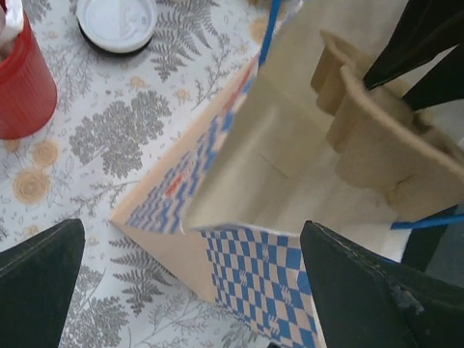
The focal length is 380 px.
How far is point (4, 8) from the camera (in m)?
0.330
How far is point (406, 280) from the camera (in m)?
0.086
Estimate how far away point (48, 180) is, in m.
0.436
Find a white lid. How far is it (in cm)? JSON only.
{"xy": [117, 9], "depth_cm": 45.6}
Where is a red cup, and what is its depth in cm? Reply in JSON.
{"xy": [9, 102], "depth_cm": 34.9}
